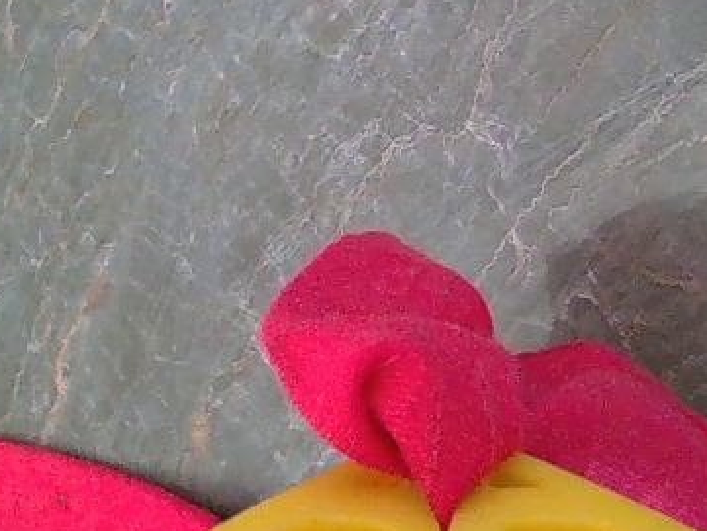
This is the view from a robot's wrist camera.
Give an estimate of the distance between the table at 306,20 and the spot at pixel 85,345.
22.3 cm.

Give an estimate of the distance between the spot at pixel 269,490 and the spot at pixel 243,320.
7.7 cm.

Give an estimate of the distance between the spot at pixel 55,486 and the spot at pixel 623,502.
42.9 cm.

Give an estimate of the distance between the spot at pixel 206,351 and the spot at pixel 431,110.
16.7 cm.

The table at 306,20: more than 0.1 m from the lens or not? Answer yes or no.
Yes.

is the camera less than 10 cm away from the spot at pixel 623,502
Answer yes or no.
Yes.

